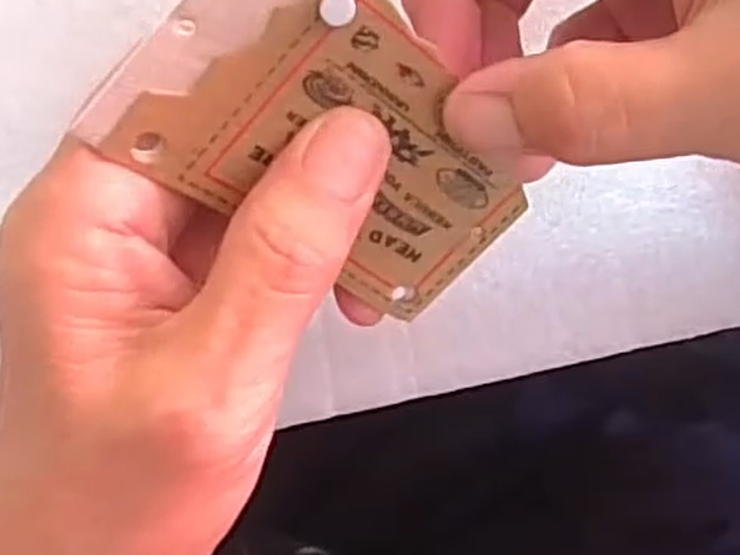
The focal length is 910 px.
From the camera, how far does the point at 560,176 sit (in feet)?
0.837

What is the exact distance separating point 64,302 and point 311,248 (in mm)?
45

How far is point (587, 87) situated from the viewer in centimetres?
16.0

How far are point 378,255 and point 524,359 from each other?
75 mm

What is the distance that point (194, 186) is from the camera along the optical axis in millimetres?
192

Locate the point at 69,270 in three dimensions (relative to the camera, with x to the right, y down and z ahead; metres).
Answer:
(-0.053, -0.003, 0.182)

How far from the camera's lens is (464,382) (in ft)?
0.877

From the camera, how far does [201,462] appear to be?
0.176m

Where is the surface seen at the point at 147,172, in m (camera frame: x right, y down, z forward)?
(-0.042, -0.021, 0.187)

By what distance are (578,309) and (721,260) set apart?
0.148ft

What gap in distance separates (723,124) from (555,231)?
106 mm

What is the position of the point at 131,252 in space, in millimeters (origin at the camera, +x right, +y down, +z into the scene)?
(-44, -6, 186)

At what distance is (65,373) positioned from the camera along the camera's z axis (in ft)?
0.600

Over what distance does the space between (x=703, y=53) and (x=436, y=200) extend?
0.070m

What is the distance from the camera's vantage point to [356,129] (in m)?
0.185

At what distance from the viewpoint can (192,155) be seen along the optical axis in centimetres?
18.7

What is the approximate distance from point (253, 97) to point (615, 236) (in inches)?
4.80

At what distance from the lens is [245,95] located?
18.2 cm
